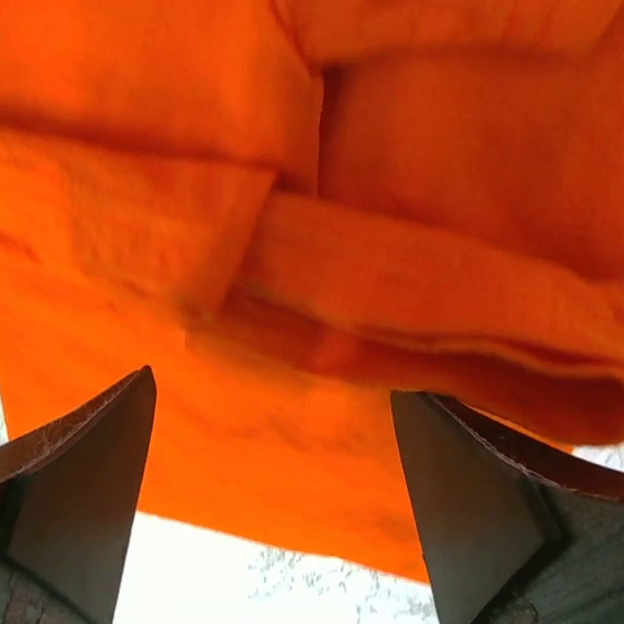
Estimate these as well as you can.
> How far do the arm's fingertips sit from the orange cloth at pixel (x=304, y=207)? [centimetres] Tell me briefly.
5.2 cm from the fingertips.
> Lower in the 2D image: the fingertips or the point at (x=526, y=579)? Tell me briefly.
In the 2D image, the point at (x=526, y=579) appears lower than the fingertips.
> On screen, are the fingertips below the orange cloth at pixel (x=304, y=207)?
Yes.
